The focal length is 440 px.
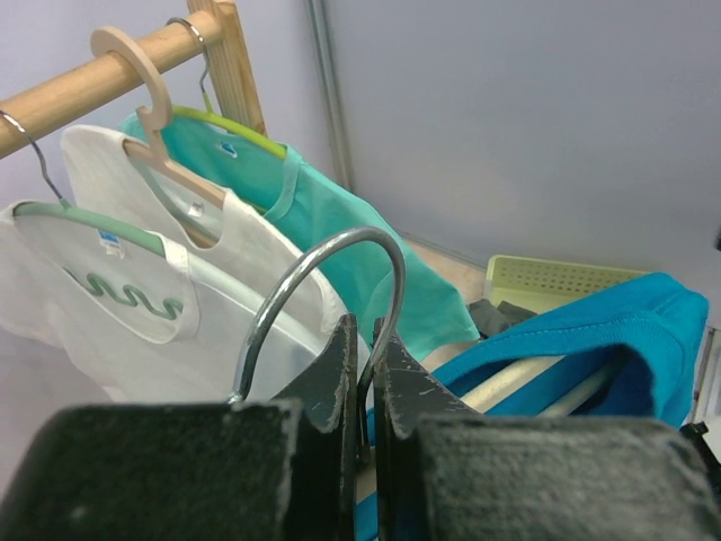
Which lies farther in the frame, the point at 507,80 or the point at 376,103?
the point at 376,103

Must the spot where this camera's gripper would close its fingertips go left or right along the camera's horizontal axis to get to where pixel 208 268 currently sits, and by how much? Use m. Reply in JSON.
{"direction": "left", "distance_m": 0.110}

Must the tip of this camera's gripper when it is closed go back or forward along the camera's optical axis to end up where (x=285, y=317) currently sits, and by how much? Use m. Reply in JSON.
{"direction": "forward", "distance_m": 0.162}

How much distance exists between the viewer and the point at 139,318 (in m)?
0.412

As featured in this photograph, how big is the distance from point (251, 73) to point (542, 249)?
0.612 m

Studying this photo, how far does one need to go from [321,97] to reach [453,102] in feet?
0.986

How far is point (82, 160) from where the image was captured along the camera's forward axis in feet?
1.671

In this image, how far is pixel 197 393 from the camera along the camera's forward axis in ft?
1.600

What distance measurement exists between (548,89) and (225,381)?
584mm

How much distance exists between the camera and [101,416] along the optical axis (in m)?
0.034

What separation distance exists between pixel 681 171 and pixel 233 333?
615mm

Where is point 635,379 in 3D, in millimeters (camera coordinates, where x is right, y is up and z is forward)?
(98, -39, 159)

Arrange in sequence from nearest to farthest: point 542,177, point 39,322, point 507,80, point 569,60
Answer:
point 39,322, point 569,60, point 507,80, point 542,177

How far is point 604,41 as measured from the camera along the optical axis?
55.3 centimetres

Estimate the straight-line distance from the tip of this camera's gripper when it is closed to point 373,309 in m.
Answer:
0.298

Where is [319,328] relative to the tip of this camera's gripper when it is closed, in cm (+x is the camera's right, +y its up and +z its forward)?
(-4.1, -2.9, 22.4)

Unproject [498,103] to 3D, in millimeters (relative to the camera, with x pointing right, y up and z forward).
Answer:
(210, 267, 696)

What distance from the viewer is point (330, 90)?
89.2 centimetres

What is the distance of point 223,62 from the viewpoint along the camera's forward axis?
400 millimetres

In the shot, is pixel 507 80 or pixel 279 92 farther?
pixel 279 92

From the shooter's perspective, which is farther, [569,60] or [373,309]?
[569,60]

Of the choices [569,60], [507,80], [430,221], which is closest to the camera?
[569,60]

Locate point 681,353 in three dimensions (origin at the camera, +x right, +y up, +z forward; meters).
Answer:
(0.110, -0.029, 0.152)

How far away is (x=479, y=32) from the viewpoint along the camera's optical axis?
0.644m

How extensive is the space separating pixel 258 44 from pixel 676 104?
0.629m

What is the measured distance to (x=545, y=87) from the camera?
0.634m

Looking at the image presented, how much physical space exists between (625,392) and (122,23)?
68.7cm
